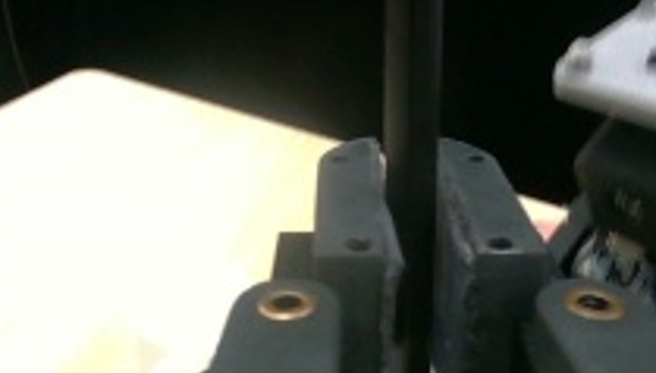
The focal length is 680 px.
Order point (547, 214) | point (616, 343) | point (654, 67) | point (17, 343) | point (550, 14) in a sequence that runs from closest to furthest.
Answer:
1. point (616, 343)
2. point (654, 67)
3. point (17, 343)
4. point (547, 214)
5. point (550, 14)

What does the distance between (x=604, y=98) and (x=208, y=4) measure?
120.6 centimetres

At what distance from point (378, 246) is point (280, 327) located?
1.7cm

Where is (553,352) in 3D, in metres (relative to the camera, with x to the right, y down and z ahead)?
(0.022, 0.016, 0.068)

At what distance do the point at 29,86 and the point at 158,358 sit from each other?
144.9 cm

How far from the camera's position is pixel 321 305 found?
0.234ft

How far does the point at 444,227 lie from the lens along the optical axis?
0.086 metres

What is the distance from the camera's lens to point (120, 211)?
50.9 centimetres

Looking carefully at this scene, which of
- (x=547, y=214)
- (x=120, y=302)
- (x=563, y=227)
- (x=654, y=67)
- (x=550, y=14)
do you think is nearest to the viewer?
(x=654, y=67)

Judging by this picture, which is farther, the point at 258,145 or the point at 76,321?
the point at 258,145

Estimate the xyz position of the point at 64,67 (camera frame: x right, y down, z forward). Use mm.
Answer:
(-587, -267, 1511)

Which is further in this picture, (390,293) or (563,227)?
(563,227)

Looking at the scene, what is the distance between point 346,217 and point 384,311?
0.013m

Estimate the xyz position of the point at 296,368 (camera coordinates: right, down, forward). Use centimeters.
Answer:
(-0.3, 1.6, 6.2)

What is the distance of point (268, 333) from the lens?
0.221 feet

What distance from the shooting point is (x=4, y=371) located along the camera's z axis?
375mm

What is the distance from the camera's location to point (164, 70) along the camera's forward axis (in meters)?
1.390

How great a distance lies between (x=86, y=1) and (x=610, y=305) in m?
1.488

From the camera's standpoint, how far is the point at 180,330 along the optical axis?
1.370 feet

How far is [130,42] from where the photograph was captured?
4.584 ft

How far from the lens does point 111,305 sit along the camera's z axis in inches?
16.80

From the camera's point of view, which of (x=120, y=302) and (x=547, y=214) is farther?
(x=547, y=214)

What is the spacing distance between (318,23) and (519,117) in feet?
1.248
